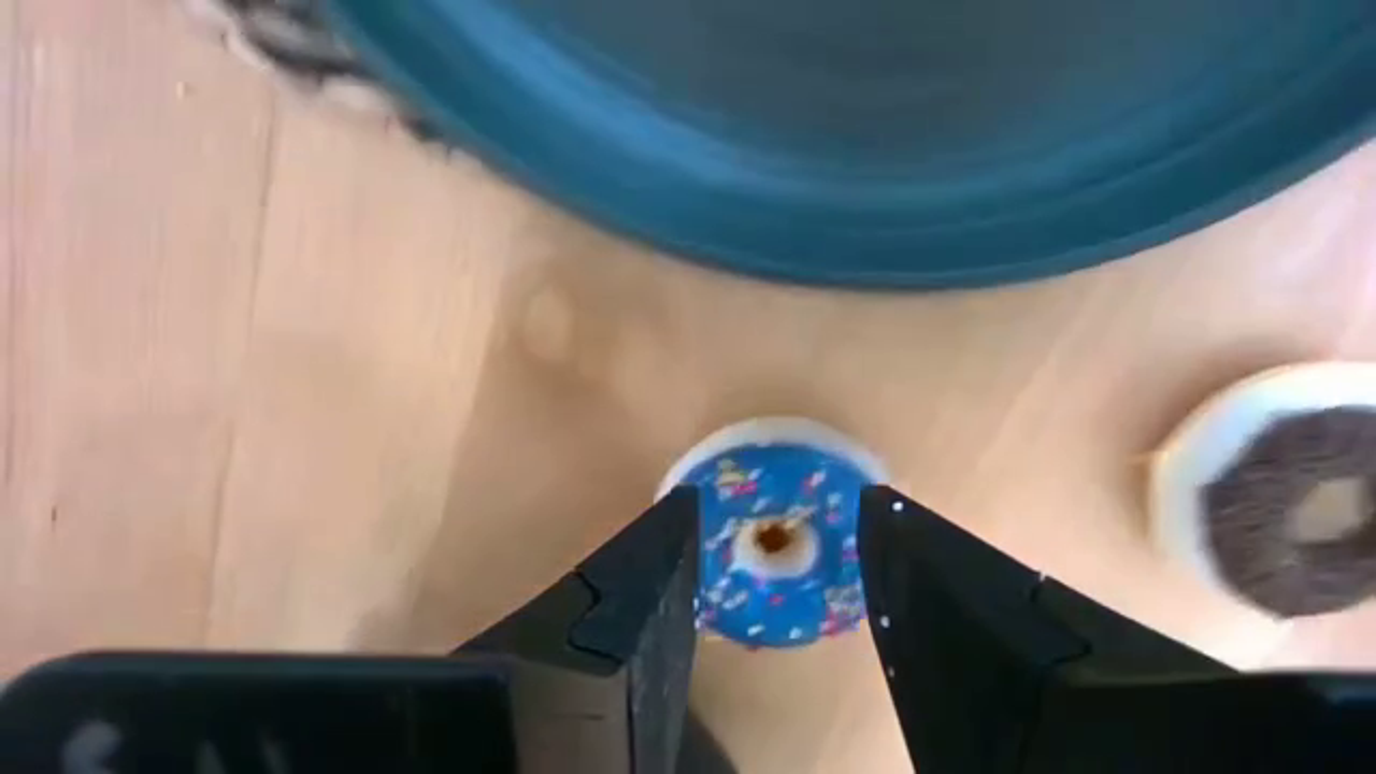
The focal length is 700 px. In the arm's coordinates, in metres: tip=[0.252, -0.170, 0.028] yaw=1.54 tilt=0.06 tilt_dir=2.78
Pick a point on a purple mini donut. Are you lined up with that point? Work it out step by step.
Purple mini donut: pixel (768, 538)
Spot straight below the gripper: (746, 459)
Error right in the image ≈ 0.005 m
Error up in the image ≈ -0.017 m
Image right, in the arm's axes = (cos(yaw), sin(yaw)) = (cos(1.54), sin(1.54)) = (0.031, 1.000)
Image up, in the arm's axes = (-sin(yaw), cos(yaw)) = (-1.000, 0.031)
Move = error right · image right + error up · image up = 0.005 · (0.031, 1.000) + (-0.017) · (-1.000, 0.031) = (0.017, 0.004) m
Target = tip + move = (0.252, -0.170) + (0.017, 0.004) = (0.269, -0.166) m
Length of the move = √(0.017² + 0.004²) = 0.017 m
Lined up (within 0.02 m)? 0.017 < 0.02, so yes
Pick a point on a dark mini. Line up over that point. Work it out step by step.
Dark mini: pixel (1301, 484)
Spot straight below the gripper: (746, 459)
Error right in the image ≈ 0.111 m
Error up in the image ≈ -0.008 m
Image right, in the arm's axes = (cos(yaw), sin(yaw)) = (cos(1.54), sin(1.54)) = (0.031, 1.000)
Image up, in the arm's axes = (-sin(yaw), cos(yaw)) = (-1.000, 0.031)
Move = error right · image right + error up · image up = 0.111 · (0.031, 1.000) + (-0.008) · (-1.000, 0.031) = (0.011, 0.111) m
Target = tip + move = (0.252, -0.170) + (0.011, 0.111) = (0.263, -0.059) m
Length of the move = √(0.011² + 0.111²) = 0.112 m
Lined up already (within 0.02 m)? 0.112 ≥ 0.02, so no
